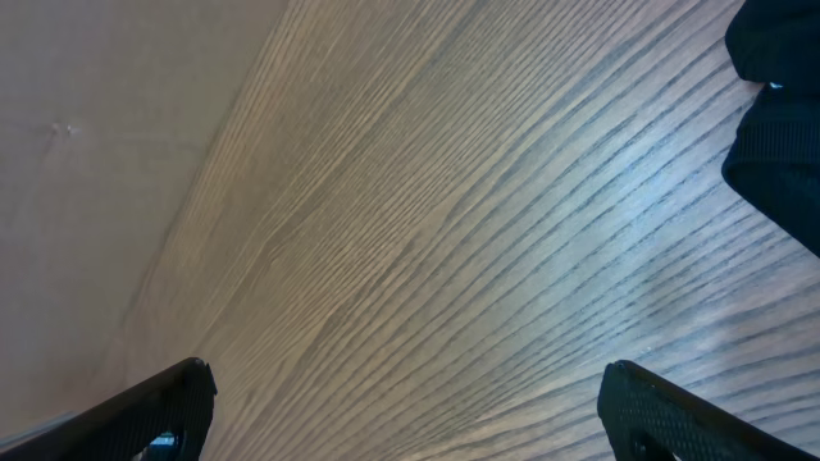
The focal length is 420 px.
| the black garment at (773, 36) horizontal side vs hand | right |
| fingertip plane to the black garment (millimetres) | 103 |
